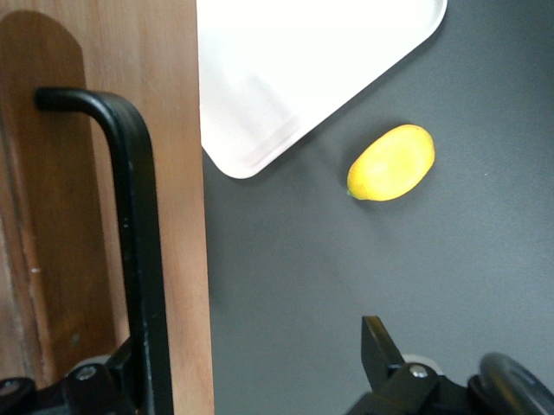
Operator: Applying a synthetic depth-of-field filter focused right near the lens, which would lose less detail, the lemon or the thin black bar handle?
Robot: The thin black bar handle.
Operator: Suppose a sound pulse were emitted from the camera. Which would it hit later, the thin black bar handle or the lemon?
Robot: The lemon.
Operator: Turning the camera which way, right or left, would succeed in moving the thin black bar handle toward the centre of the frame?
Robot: Left.
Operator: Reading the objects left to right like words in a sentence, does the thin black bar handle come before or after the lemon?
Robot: Before.
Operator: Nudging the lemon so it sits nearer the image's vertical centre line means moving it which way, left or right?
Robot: Left.
